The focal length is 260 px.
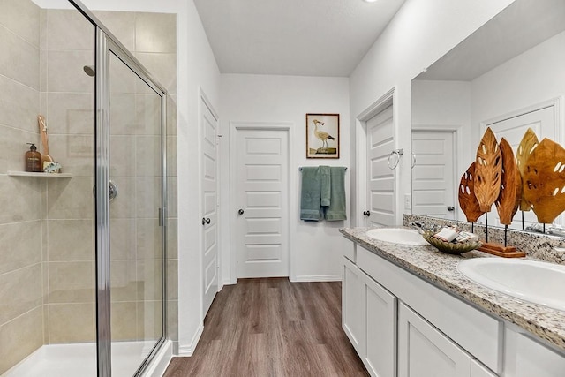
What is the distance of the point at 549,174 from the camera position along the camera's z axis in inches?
39.3

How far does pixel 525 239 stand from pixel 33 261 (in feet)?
8.42

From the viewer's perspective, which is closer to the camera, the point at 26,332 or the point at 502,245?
the point at 502,245

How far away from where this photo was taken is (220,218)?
120 inches

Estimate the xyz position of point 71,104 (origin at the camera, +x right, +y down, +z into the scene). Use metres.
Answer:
(-1.25, -0.50, 1.55)

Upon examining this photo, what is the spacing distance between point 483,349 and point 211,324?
202cm

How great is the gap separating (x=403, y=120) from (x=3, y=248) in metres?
2.69

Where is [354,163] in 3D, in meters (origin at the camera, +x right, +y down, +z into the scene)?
(0.85, -0.29, 3.06)

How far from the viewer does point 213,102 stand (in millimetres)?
2641

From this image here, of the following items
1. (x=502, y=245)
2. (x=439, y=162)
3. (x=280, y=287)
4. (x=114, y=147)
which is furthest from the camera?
(x=280, y=287)

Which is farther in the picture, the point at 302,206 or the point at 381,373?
the point at 302,206

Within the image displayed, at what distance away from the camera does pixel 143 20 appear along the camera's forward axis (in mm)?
1750

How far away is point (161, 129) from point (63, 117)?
53 centimetres

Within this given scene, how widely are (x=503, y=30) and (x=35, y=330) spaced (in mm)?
3019

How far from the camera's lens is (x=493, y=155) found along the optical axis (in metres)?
1.22

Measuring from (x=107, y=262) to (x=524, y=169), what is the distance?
6.33ft

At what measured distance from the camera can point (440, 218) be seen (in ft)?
5.48

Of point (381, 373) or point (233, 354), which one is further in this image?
point (233, 354)

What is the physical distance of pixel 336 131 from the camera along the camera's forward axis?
127 inches

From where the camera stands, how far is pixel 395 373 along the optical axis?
1188mm

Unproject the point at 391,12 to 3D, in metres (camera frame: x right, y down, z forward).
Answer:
(0.88, -1.41, 2.09)

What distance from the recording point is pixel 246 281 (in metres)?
3.18

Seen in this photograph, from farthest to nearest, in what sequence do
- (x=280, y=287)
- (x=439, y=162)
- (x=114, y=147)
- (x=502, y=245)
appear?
(x=280, y=287), (x=439, y=162), (x=114, y=147), (x=502, y=245)
